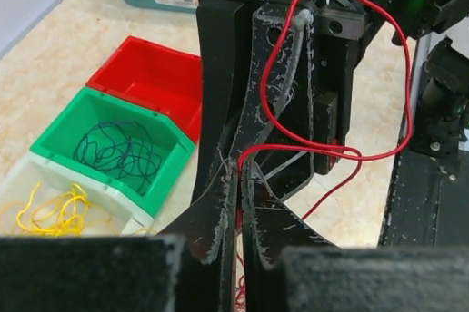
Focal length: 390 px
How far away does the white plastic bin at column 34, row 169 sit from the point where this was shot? approx. 50.8 centimeters
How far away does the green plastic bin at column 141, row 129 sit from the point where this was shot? approx. 57.7 centimeters
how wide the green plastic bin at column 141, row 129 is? approx. 11.7 centimeters
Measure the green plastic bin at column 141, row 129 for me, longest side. approx. 18.5 centimeters
